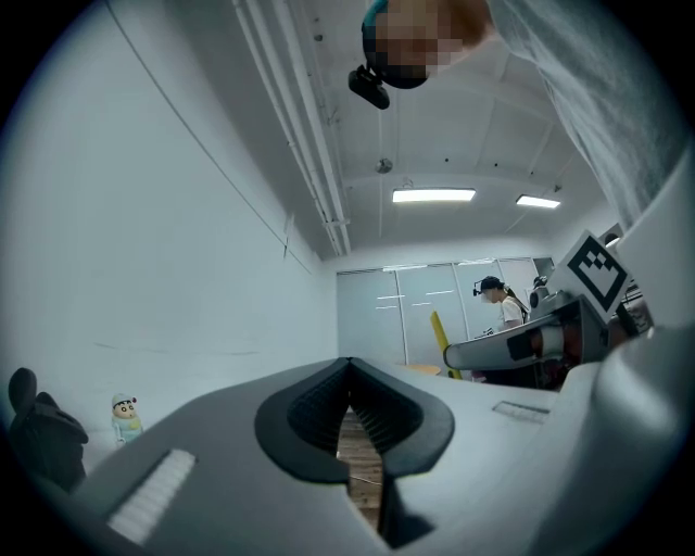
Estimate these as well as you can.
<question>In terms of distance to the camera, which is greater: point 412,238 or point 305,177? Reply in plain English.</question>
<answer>Farther: point 412,238</answer>
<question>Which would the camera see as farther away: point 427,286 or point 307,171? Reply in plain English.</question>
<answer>Point 427,286 is farther.</answer>
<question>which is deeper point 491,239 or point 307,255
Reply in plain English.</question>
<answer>Point 491,239 is further.</answer>
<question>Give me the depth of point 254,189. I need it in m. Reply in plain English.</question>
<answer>The camera is 1.22 metres from point 254,189.</answer>
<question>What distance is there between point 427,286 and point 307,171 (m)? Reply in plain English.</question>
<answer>About 2.56 metres apart.</answer>
